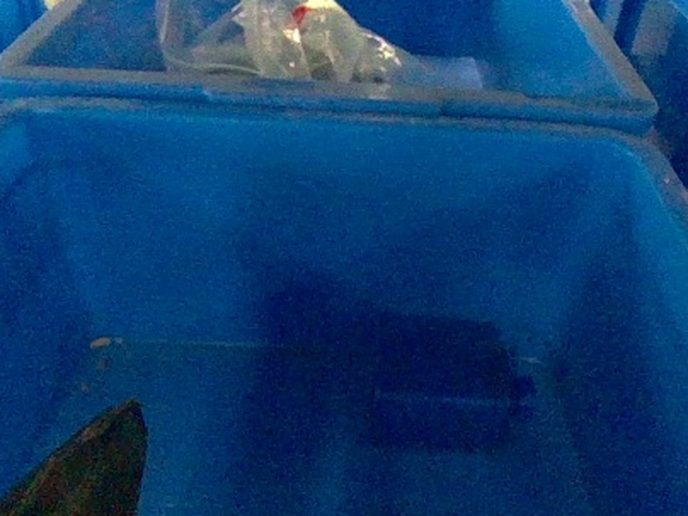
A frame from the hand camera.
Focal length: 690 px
- From this vantage point, how far off is the surface at (183, 186)? Answer in a sentence.
- Relative to the camera, the surface at (183, 186) sits at a depth of 368 mm.
- Could you estimate how far the surface at (564, 269) is from the camera? Answer in a sentence.
- Along the camera's viewing axis, the surface at (564, 269) is 376 mm out.
- For my depth test, please say which of the surface at (595, 0) and the surface at (579, 402) is the farther object. Answer in a sentence.
- Out of the surface at (595, 0) and the surface at (579, 402), the one further from the camera is the surface at (595, 0).
- Which is closest to the camera between the surface at (687, 137) and the surface at (217, 506)? Answer in a sentence.
- Comparing how far the surface at (687, 137) and the surface at (217, 506) are from the camera, the nearer is the surface at (217, 506).
- Let me know the depth of the surface at (397, 455). Answer in a sentence.
- The surface at (397, 455) has a depth from the camera of 378 mm.
- Could you tell me how far apart the surface at (579, 402) and the surface at (564, 269) really are? Answer in a sentence.
- The surface at (579, 402) and the surface at (564, 269) are 74 mm apart.
